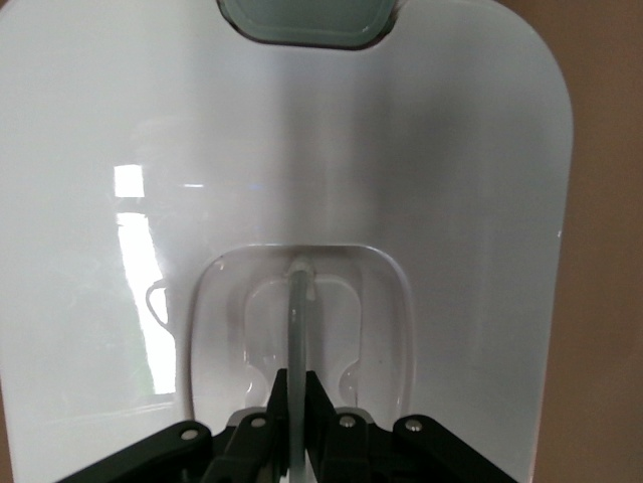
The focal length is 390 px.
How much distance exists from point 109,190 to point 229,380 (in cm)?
11.5

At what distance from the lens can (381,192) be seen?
0.711 ft

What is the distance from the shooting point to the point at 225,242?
204 millimetres

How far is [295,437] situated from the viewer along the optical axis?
0.451 ft

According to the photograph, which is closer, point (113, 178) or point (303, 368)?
point (303, 368)

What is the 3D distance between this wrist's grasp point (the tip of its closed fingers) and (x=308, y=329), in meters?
0.052

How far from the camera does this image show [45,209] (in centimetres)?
18.3

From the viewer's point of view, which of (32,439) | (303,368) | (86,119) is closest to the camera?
(303,368)

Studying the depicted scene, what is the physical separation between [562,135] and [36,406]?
0.337 m

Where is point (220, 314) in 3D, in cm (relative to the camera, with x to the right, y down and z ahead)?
(-5.5, 3.6, 20.6)

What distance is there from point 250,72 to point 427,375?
0.660 ft

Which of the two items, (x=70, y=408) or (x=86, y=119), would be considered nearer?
(x=86, y=119)

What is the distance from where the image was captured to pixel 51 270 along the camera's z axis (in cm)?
18.9

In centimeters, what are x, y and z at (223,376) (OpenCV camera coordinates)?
(-5.4, 7.0, 20.8)

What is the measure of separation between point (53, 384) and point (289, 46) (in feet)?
0.686

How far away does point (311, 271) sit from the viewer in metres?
0.209

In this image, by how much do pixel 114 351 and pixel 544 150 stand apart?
0.903 ft

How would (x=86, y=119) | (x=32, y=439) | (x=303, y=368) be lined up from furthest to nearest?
(x=32, y=439) > (x=86, y=119) > (x=303, y=368)

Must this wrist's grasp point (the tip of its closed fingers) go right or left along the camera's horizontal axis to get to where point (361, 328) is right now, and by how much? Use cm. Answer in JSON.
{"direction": "right", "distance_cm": 3.1}

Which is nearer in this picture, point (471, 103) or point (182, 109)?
point (182, 109)

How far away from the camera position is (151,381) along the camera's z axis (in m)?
0.210

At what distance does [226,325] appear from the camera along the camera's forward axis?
0.206m

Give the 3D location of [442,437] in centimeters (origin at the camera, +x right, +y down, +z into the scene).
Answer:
(3.3, 5.4, 10.9)

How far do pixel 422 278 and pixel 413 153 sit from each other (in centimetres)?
7.3

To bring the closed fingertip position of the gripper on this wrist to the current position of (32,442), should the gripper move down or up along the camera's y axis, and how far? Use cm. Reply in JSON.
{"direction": "down", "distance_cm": 4.0}

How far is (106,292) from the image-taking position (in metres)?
0.198

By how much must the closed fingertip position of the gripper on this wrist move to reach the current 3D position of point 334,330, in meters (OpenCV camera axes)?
(0.016, -0.015, 0.054)
